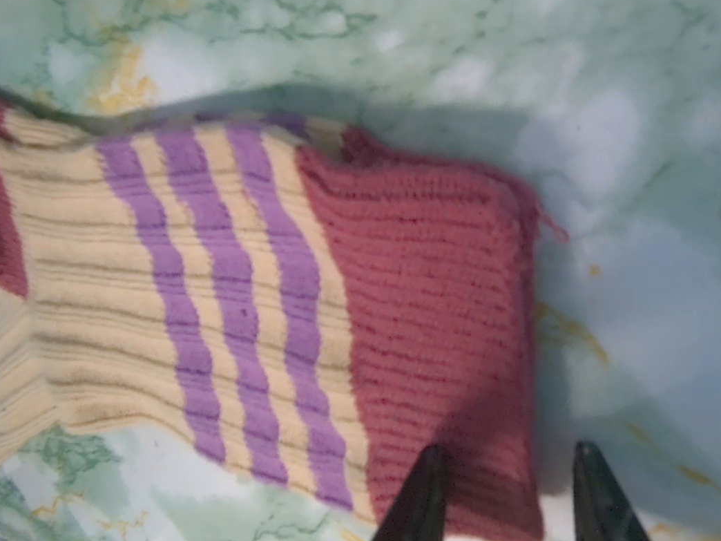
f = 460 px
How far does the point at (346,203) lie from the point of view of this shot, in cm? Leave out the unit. 8.5
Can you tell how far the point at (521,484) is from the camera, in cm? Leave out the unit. 9.0
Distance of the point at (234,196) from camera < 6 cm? Nope.
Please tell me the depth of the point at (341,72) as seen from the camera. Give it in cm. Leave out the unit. 9.2
